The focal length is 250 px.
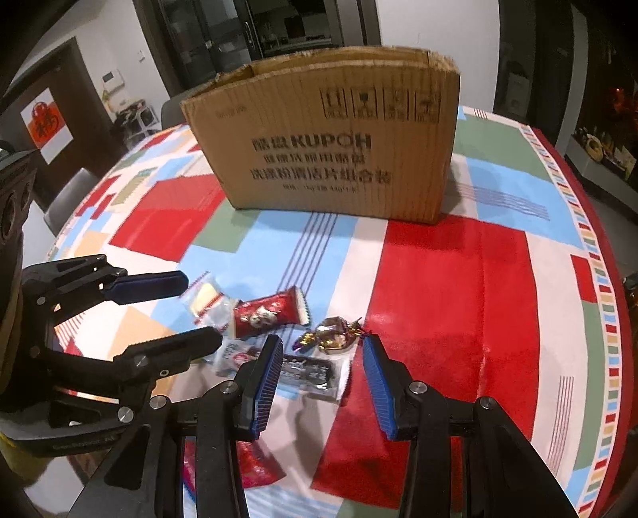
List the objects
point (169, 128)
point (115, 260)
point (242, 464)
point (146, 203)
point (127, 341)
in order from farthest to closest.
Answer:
point (169, 128) > point (146, 203) > point (115, 260) > point (127, 341) > point (242, 464)

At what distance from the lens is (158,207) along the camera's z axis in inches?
13.34

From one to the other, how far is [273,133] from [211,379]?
0.208 meters

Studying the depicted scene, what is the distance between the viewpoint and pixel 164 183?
1.279 feet

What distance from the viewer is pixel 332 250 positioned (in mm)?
225

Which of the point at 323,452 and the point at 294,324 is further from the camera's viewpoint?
the point at 294,324

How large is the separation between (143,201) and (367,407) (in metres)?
0.501

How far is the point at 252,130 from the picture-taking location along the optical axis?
0.175 m

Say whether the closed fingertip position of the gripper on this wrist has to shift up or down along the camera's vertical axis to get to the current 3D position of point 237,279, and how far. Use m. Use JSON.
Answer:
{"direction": "up", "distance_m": 0.032}

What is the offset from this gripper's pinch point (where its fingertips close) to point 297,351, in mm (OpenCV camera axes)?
(-20, 21, 47)

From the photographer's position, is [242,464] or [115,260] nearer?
[242,464]

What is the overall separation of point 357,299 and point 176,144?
2.199ft

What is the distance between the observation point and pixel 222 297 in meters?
0.208

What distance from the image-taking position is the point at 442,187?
0.585ft

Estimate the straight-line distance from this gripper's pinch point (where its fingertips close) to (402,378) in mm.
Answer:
53

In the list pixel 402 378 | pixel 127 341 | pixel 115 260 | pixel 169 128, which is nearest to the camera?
pixel 402 378

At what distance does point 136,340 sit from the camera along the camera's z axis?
20.5 centimetres

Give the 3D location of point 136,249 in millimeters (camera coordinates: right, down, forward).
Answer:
(-281, -38, 291)

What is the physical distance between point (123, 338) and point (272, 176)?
0.251 metres

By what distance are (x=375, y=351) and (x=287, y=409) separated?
0.095 m

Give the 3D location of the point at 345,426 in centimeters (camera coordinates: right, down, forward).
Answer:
(1.5, 10.3, 14.3)

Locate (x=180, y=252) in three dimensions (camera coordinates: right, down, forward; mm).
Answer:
(-174, -26, 262)

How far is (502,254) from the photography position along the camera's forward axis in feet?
0.628

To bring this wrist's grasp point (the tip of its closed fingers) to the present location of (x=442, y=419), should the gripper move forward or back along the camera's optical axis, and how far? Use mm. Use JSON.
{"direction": "back", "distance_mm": 69}

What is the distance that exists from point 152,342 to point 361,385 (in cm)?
13.3

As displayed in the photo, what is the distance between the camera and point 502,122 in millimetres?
350

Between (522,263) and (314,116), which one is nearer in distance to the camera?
(314,116)
